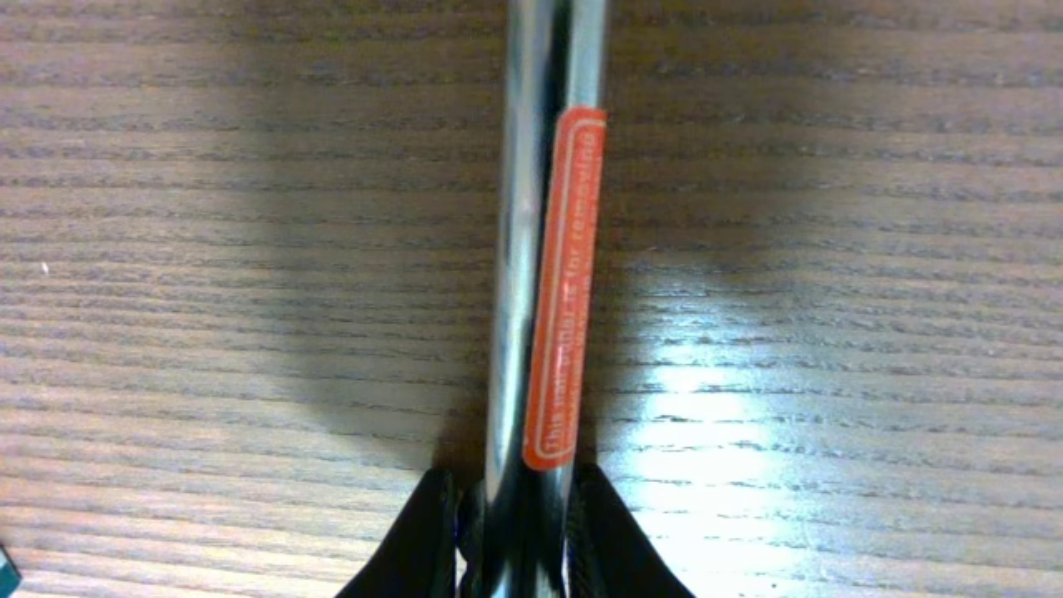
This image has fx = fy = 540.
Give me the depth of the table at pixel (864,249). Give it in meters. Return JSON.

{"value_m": 0.076}

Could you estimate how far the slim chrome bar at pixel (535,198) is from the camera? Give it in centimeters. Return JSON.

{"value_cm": 7.0}

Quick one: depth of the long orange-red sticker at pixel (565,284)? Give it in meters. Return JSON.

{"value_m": 0.072}

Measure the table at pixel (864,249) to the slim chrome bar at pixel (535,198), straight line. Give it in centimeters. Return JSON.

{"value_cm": 4.8}

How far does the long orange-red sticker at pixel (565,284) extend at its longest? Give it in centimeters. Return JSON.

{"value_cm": 5.0}

